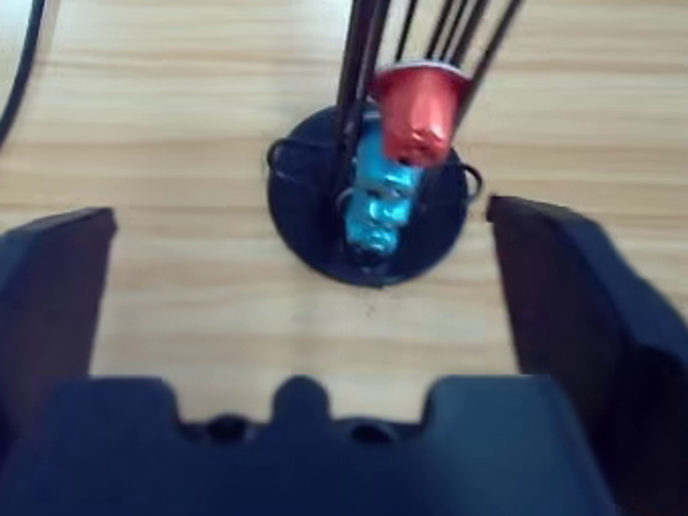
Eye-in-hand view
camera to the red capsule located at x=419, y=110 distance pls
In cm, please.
19.6 centimetres, roughly.

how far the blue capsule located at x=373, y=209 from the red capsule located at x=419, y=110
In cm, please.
approx 7.0 centimetres

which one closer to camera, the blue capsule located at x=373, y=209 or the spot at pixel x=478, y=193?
Closer: the blue capsule located at x=373, y=209

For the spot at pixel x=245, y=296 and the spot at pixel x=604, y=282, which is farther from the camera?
That's the spot at pixel x=245, y=296.

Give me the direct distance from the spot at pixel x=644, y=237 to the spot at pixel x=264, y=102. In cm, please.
I'd say 22.8 centimetres.

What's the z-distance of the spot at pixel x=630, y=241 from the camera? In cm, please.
34.4 centimetres, roughly.

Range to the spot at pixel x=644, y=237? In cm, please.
Estimated at 34.6 centimetres.

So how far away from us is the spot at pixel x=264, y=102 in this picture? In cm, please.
Maybe 34.8 centimetres.

